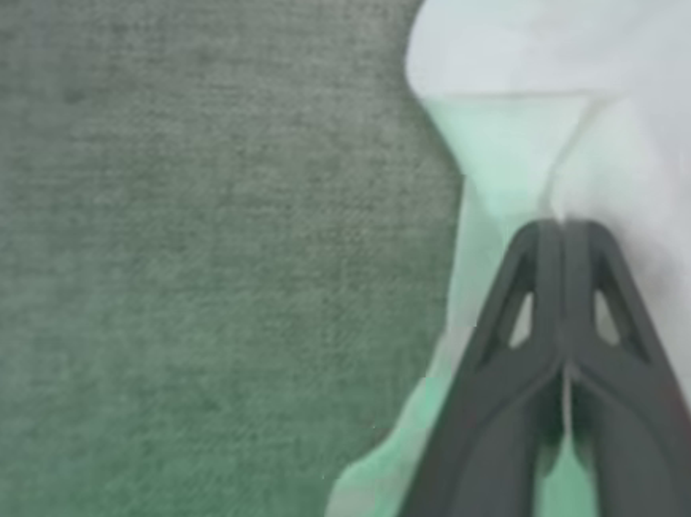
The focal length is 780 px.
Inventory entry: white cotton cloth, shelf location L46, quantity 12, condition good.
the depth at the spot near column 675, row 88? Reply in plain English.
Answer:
The spot near column 675, row 88 sits 4.2 inches from the camera.
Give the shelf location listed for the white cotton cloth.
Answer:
The shelf location listed is L46.
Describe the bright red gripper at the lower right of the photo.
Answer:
The gripper at the lower right is dark grey, not red, and has openings in its tapered jaws.
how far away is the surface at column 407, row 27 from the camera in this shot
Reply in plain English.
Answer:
The depth of the surface at column 407, row 27 is 4.5 inches.
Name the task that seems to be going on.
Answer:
Handling a piece of cloth
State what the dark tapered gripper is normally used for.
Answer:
It is normally used for grasping and moving objects.
